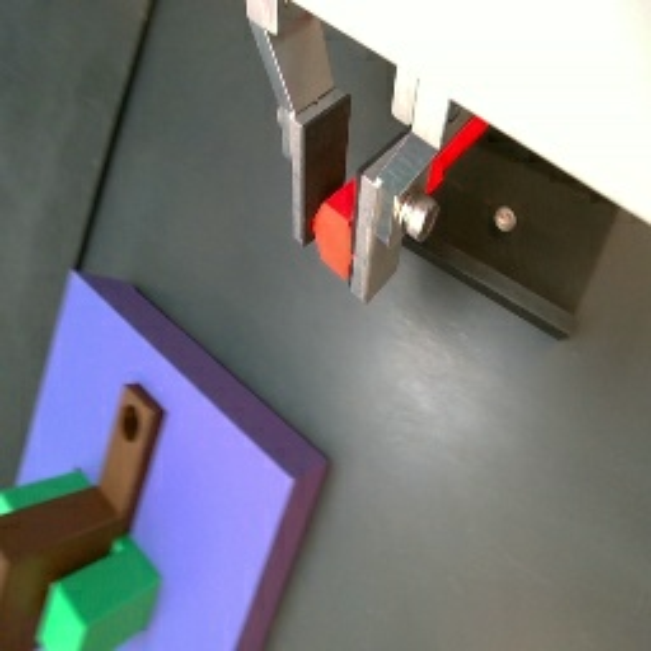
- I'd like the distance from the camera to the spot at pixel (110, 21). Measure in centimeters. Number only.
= 35.5
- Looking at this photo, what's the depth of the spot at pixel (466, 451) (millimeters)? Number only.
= 237
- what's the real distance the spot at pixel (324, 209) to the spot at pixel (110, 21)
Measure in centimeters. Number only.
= 33.2
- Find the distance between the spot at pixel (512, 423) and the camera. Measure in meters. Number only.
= 0.227
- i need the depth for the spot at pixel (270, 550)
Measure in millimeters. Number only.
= 233
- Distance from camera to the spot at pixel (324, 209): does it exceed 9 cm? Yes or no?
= Yes
